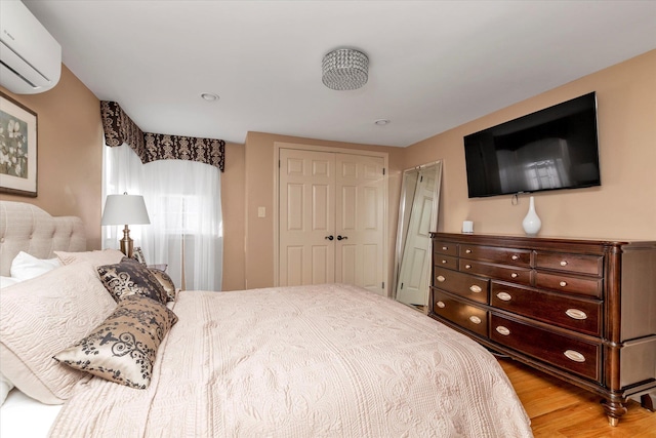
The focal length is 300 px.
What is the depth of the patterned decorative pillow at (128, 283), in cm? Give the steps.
Opposite edges: (97, 268), (166, 303)
Physical span ≈ 41.4 cm
Span in the image = sqrt((166 - 97)^2 + (303 - 268)^2) = 77 px
Depth = focal length * physical span / span in the image = 300 * 41.4 / 77 = 161.3 cm
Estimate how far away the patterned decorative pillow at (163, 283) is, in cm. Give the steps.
Opposite edges: (152, 267), (173, 301)
Physical span ≈ 27.7 cm
Span in the image = sqrt((173 - 152)^2 + (301 - 267)^2) = 40 px
Depth = focal length * physical span / span in the image = 300 * 27.7 / 40 = 207.8 cm
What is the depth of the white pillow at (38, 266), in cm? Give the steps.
Opposite edges: (14, 257), (60, 266)
Physical span ≈ 21.9 cm
Span in the image = sqrt((60 - 14)^2 + (266 - 257)^2) = 47 px
Depth = focal length * physical span / span in the image = 300 * 21.9 / 47 = 139.8 cm
